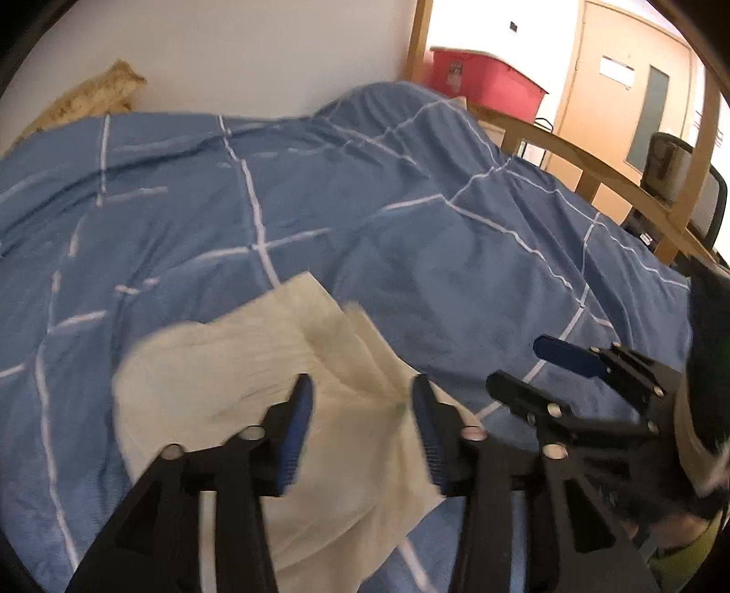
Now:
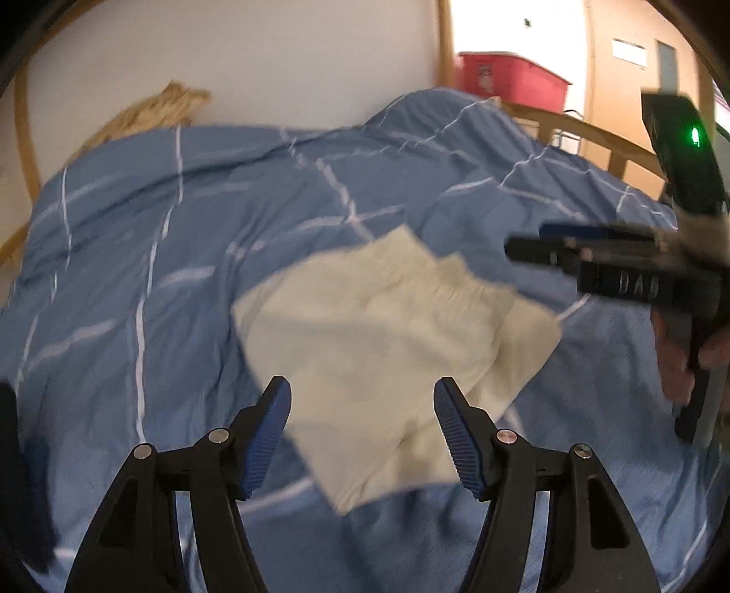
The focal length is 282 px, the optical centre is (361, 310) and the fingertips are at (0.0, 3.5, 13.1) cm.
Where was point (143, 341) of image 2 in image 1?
[46, 395]
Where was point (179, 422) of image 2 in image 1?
[79, 498]
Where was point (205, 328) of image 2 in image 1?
[93, 395]
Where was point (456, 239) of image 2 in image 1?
[381, 281]
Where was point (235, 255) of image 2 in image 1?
[125, 297]
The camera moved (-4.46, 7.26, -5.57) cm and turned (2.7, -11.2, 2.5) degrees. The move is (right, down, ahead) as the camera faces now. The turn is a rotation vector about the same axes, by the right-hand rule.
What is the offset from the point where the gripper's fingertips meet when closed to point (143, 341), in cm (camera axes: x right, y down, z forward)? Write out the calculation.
Match in image 1: (46, 395)
Lens distortion: too large to triangulate
Depth: about 23.1 cm
Right of the camera: about -23.2 cm
Down from the camera: about 3.3 cm
From the fingertips = (right, down, depth) - fingertips = (-23.2, 3.3, 23.1) - (0.0, 3.5, 13.1) = (-23.2, -0.2, 10.0) cm
Between the fingers? no
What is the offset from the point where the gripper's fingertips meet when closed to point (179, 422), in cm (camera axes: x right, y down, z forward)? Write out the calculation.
Match in image 1: (79, 498)
Lens distortion: too large to triangulate
Depth: about 18.0 cm
Right of the camera: about -14.8 cm
Down from the camera: about 9.1 cm
From the fingertips = (right, down, depth) - fingertips = (-14.8, 9.1, 18.0) - (0.0, 3.5, 13.1) = (-14.8, 5.6, 4.9) cm
Between the fingers? no
